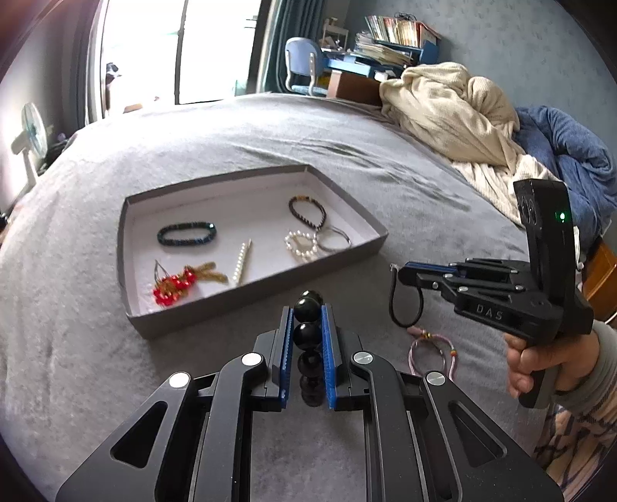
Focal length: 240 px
### Which is farther out, the grey bed cover at (193, 147) or pixel (227, 346)?
the grey bed cover at (193, 147)

### Depth estimate for pixel (210, 233), please. A rough figure will do.
26cm

### Give me the depth of pixel (424, 149). A rough figure will do.
87cm

### How far from pixel (227, 346) is the grey bed cover at (193, 147)? A rough figure will do.
45cm

### Is pixel (301, 153) more in the foreground than pixel (251, 221)? (Y/N)
N

### How much distance lies between pixel (251, 221) and pixel (232, 355), point to point? A rough figure will do.
18cm

### Let me know the depth of pixel (278, 183). A rough figure will do.
37cm

